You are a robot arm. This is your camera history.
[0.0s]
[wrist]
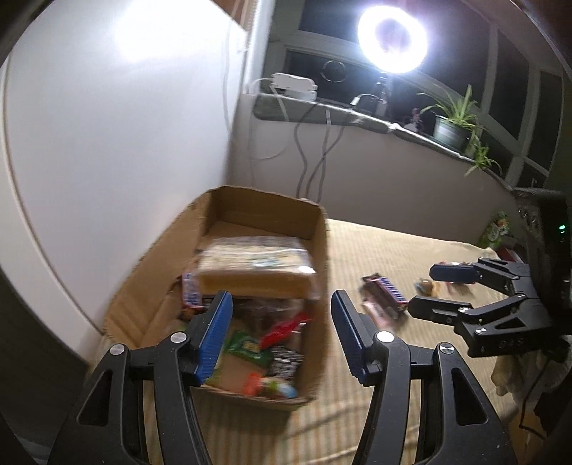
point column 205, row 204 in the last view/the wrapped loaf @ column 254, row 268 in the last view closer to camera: the wrapped loaf @ column 254, row 268 in the last view
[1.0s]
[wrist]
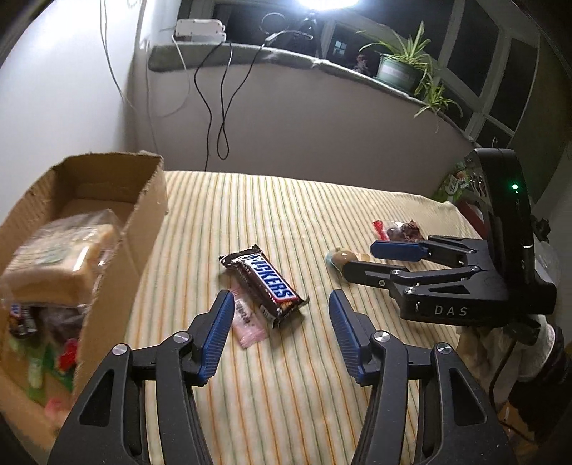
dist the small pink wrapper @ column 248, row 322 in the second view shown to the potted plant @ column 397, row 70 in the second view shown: 0.787 m
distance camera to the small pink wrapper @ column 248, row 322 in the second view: 0.161 m
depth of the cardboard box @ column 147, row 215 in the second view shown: 0.156 m
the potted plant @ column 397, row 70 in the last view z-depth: 0.478 m
